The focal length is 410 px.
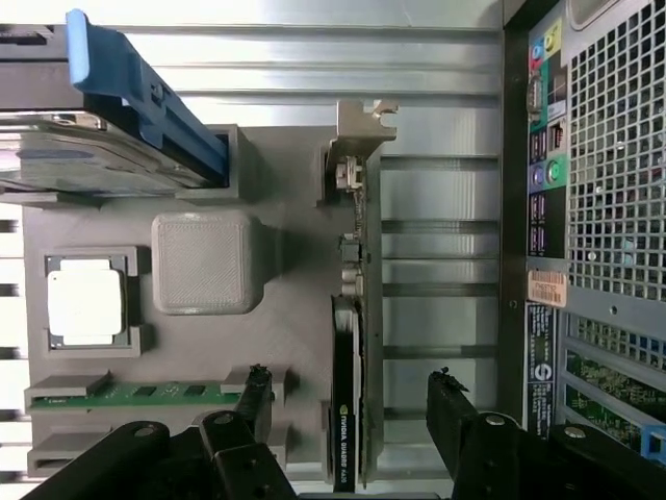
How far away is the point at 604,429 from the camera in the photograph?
20.1 cm

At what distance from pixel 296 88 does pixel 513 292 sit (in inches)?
7.18

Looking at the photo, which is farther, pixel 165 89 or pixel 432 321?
pixel 432 321

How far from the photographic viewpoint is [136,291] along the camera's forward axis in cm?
24.6

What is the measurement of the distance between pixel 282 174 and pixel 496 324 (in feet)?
0.538

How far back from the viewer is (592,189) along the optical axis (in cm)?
18.7

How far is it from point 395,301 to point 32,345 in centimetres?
22.5

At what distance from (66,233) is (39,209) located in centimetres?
2.2

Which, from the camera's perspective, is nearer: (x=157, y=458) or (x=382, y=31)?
(x=157, y=458)

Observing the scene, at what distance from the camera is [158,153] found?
0.139 metres

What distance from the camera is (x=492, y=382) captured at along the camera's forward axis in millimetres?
261

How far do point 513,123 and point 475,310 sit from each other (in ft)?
0.380

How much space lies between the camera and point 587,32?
0.614 ft

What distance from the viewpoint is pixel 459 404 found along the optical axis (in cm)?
11.8

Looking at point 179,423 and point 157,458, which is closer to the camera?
point 157,458

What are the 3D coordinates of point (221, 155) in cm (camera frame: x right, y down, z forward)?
(-5.5, -4.9, 20.4)

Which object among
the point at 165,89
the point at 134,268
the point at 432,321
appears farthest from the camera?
the point at 432,321

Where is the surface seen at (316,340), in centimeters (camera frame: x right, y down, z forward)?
(-0.9, 5.3, 25.4)

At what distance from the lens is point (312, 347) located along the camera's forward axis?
0.834 feet

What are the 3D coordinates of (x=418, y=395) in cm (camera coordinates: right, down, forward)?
(5.5, 9.0, 26.2)

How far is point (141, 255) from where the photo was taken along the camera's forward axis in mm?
242

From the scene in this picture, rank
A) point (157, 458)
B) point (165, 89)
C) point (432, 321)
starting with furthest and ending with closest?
1. point (432, 321)
2. point (165, 89)
3. point (157, 458)

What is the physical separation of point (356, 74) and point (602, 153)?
0.146 m
